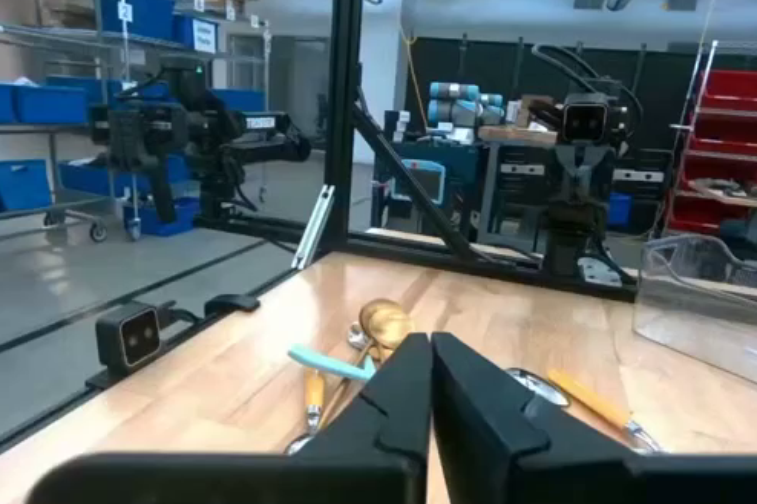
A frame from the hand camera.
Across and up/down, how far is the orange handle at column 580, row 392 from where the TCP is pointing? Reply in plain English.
I'd say 16.8 cm right and 20.9 cm down.
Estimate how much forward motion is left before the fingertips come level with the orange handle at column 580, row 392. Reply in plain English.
I'd say 28.1 cm.
